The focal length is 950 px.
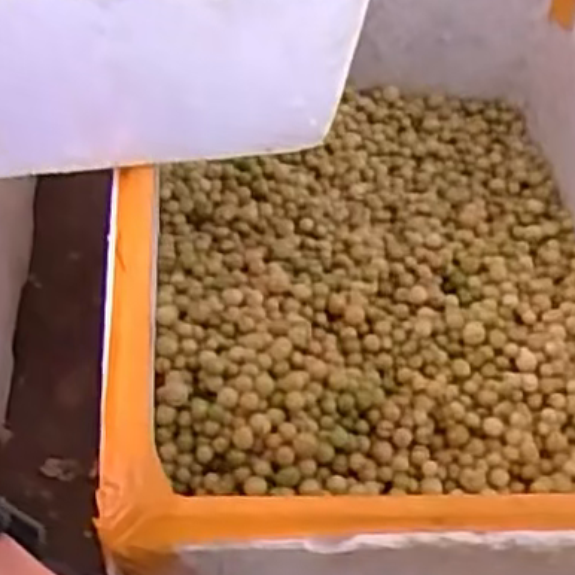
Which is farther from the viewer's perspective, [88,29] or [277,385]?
[277,385]

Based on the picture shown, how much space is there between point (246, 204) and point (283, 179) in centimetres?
4.7

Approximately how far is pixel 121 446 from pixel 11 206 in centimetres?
34.6

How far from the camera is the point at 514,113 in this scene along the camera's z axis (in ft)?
3.192

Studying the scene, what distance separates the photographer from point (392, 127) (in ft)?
3.074

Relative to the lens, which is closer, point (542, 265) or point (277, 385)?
point (277, 385)

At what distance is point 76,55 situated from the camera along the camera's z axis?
567mm

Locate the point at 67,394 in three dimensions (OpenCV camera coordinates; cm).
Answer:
(-20.7, 10.0, 88.4)

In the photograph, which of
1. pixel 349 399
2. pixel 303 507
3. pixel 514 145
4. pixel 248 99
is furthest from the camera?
pixel 514 145

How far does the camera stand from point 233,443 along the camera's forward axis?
0.656m

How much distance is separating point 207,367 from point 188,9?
0.254m

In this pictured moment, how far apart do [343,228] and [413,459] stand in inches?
8.46

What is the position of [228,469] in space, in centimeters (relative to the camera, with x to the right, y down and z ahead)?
(-4.1, 12.6, 65.7)

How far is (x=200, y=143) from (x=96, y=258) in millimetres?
379

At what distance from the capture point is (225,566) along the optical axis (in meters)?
0.566

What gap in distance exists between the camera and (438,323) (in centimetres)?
76.7

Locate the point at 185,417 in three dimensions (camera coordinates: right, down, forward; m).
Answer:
(-0.072, 0.092, 0.668)

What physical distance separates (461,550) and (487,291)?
28.2 cm

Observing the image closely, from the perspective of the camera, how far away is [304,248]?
2.588ft

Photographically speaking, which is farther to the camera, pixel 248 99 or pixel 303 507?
pixel 248 99

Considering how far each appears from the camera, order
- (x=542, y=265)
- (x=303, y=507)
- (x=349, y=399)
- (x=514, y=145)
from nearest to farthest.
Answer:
(x=303, y=507), (x=349, y=399), (x=542, y=265), (x=514, y=145)

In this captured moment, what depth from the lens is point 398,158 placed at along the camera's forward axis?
911 mm

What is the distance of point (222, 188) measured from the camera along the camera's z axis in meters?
0.847
